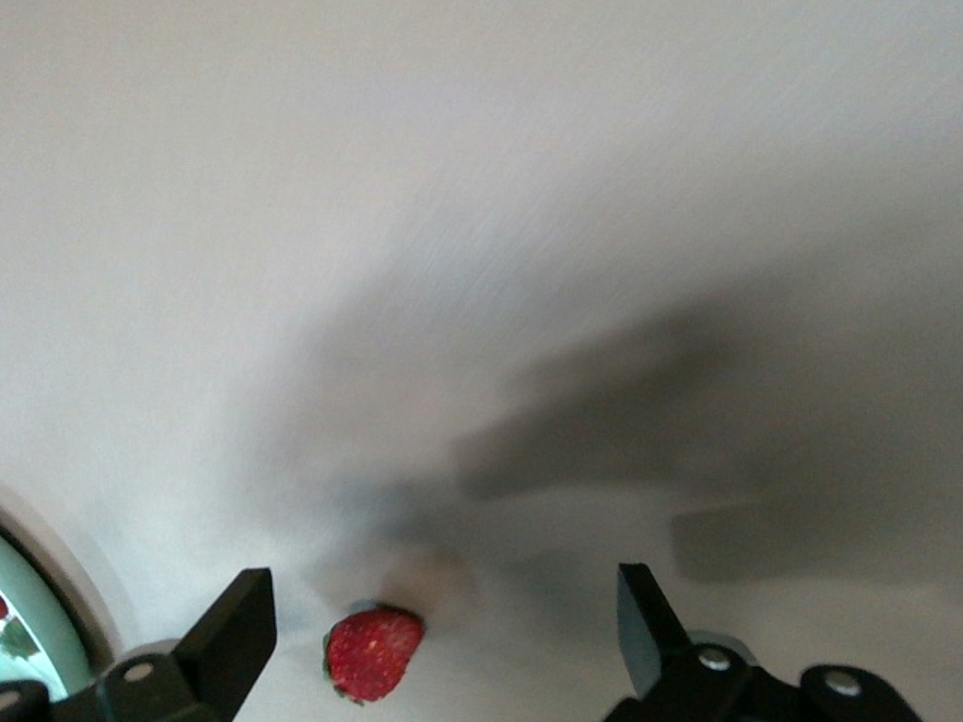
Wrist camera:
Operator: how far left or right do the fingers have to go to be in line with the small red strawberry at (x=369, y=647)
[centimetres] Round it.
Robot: Around 3 cm to the left.
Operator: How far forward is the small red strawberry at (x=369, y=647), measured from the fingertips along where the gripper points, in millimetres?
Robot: I'd say 44 mm.
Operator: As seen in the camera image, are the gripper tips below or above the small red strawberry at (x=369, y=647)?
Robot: The gripper tips appear above the small red strawberry at (x=369, y=647) in the camera image.
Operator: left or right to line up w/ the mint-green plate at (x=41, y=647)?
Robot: Confirmed: left.
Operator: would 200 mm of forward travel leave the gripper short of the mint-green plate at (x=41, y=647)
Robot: No.
